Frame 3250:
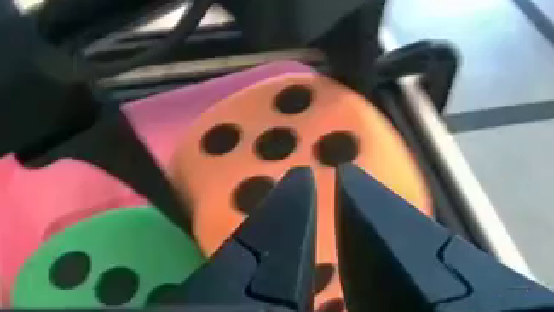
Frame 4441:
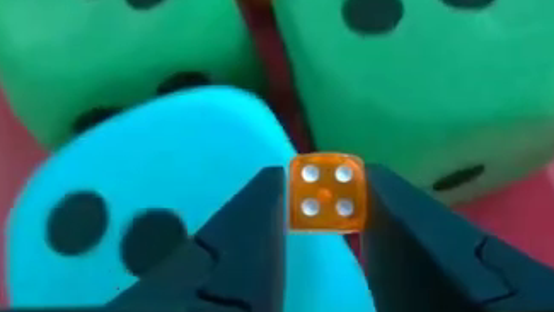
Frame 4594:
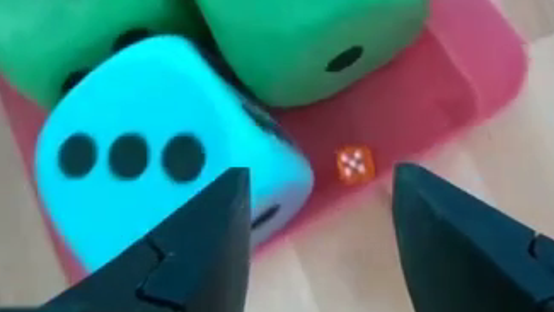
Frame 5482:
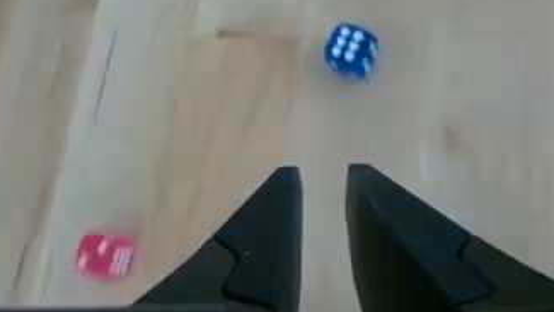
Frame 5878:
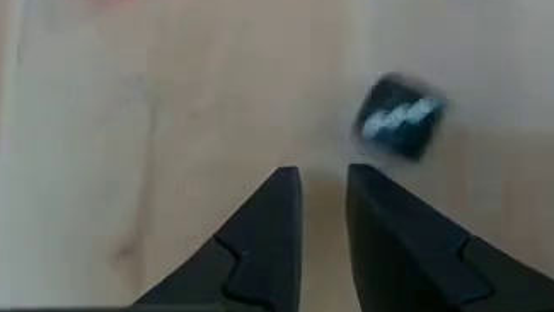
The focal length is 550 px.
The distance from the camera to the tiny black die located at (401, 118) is 4.1 in.
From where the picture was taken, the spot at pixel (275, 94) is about 4.9 in away.
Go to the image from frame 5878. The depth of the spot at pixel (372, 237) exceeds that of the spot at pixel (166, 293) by 0.9 in.
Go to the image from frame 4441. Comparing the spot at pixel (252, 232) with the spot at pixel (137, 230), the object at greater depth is the spot at pixel (137, 230).
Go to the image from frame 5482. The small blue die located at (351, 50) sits 7.0 in from the camera.
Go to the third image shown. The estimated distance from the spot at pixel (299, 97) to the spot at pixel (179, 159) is 2.3 in.
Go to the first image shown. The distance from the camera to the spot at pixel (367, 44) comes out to 8.7 in.
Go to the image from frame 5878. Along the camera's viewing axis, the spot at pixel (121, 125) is 5.3 in out.
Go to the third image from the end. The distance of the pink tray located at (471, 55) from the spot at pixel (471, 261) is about 7.5 in.
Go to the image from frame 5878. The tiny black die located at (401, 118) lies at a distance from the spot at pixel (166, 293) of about 2.3 in.
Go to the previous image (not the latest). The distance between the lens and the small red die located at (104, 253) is 7.5 in.
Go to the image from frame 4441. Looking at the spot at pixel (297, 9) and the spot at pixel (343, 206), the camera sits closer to the spot at pixel (343, 206).
